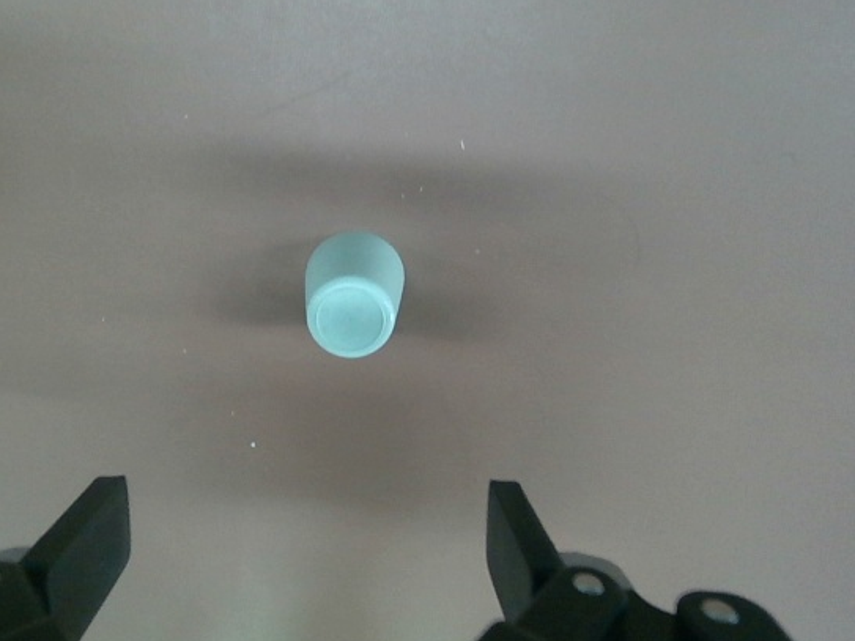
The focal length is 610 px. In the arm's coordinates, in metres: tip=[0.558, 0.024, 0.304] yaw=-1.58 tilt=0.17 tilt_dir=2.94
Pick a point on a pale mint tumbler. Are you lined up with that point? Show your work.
Pale mint tumbler: pixel (355, 295)
Going straight down, the gripper lands at: (348, 252)
Offset right in the image ≈ 0.006 m
Offset up in the image ≈ -0.017 m
Image right, in the arm's axes = (cos(yaw), sin(yaw)) = (cos(-1.58), sin(-1.58)) = (-0.009, -1.000)
Image up, in the arm's axes = (-sin(yaw), cos(yaw)) = (1.000, -0.009)
Move = offset right × image right + offset up × image up = 0.006 × (-0.009, -1.000) + (-0.017) × (1.000, -0.009) = (-0.017, -0.006) m
New position = tip + move = (0.558, 0.024) + (-0.017, -0.006) = (0.541, 0.018) m
Length of the move = √((-0.017)² + (-0.006)²) = 0.018 m
Lined up (within 0.02 m)? 0.018 < 0.02, so yes
